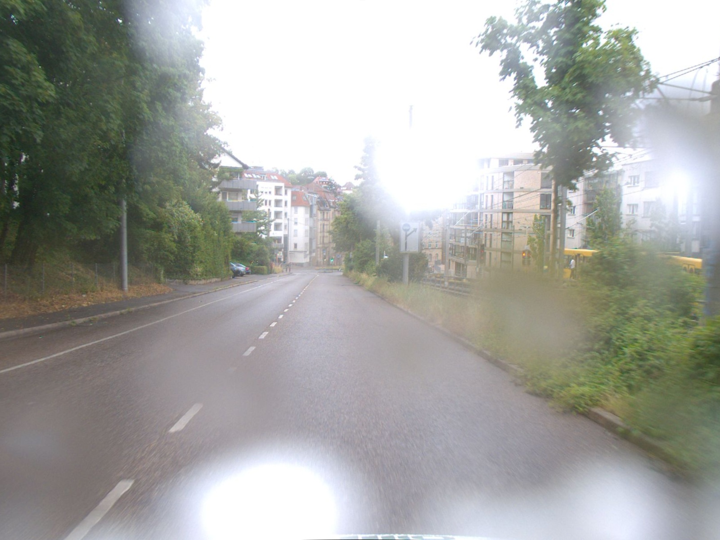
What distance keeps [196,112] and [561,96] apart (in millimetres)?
25397

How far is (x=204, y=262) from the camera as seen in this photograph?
4873cm

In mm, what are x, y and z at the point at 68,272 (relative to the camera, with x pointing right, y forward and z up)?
(-10919, 27163, -92)

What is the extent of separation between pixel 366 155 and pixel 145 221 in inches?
529

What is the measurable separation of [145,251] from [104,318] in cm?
1263

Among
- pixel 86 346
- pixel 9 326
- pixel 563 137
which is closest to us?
pixel 563 137

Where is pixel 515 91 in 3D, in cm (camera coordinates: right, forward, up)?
(252, 1170, 275)

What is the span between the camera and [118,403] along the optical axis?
8038mm

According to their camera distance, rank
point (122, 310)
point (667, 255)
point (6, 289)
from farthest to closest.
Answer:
point (122, 310) > point (6, 289) > point (667, 255)

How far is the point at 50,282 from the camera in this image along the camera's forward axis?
79.6 ft

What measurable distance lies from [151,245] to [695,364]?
28267 mm

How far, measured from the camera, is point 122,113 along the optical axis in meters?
20.2

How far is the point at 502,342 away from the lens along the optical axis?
1293 cm

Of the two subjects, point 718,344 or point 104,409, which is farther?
point 104,409

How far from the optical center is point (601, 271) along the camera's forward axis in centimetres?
1048

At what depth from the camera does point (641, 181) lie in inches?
2776

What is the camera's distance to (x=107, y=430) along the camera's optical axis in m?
6.65

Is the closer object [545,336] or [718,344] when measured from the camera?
[718,344]

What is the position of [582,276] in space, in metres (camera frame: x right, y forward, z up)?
(3.32, 10.82, -0.10)

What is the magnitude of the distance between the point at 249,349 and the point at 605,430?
758 centimetres

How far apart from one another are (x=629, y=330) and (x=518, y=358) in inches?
102

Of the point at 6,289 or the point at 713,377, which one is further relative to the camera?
the point at 6,289

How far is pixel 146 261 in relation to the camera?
3764 centimetres
